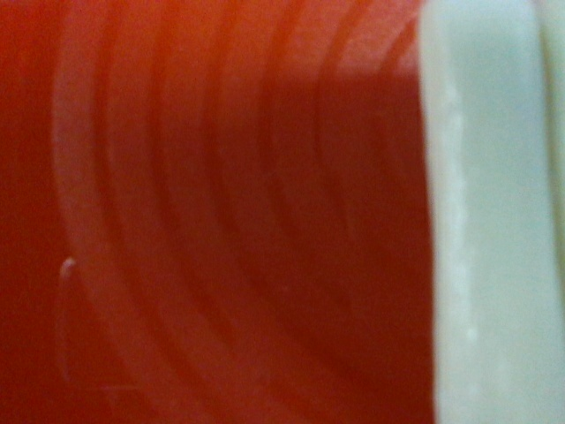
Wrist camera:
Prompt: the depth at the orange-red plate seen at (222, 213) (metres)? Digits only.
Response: 0.070

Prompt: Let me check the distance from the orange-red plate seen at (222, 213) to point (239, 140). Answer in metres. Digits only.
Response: 0.010

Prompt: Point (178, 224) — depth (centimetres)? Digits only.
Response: 7.0

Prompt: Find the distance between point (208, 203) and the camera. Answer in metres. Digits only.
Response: 0.070

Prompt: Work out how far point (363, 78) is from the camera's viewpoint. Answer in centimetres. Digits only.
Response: 7.0

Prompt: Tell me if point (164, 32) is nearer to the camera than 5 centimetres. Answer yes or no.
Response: No

